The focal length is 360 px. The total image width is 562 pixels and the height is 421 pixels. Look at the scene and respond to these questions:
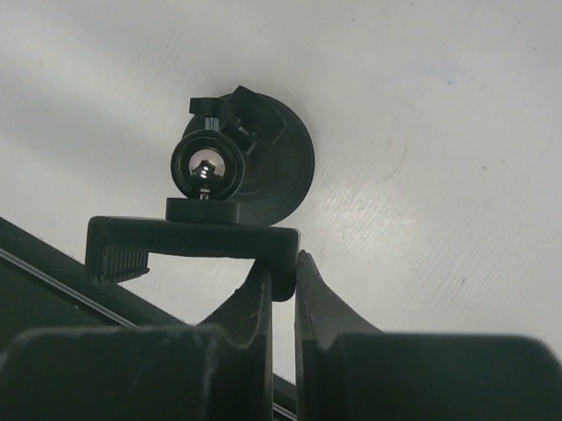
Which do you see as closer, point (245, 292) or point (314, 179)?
point (245, 292)

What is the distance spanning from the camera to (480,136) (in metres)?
0.300

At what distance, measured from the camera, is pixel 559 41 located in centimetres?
28.8

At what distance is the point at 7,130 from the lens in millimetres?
308

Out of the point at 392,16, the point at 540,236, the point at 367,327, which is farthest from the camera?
the point at 540,236

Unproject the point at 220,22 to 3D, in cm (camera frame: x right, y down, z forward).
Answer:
(-4.9, -15.1, 29.2)

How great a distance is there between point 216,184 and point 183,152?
1.7 centimetres

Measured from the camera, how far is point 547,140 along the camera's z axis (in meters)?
0.299

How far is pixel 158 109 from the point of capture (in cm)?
30.3

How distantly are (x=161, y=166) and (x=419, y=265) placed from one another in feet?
0.794

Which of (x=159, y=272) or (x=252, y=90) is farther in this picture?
(x=159, y=272)

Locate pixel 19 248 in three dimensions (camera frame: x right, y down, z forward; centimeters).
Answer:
(-23.5, 3.5, 32.4)

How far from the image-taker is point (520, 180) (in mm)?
304

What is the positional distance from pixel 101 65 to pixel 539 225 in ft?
1.307

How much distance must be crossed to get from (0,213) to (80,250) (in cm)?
7.6

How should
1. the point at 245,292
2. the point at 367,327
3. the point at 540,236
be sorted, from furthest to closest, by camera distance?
the point at 540,236 → the point at 245,292 → the point at 367,327

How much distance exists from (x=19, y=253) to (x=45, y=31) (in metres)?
0.191

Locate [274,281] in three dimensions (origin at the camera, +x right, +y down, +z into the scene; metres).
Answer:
(-0.002, 0.024, 0.124)

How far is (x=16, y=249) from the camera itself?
324 mm

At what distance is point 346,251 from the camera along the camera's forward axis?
317mm

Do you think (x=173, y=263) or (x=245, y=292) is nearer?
(x=245, y=292)

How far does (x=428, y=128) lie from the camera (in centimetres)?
30.0
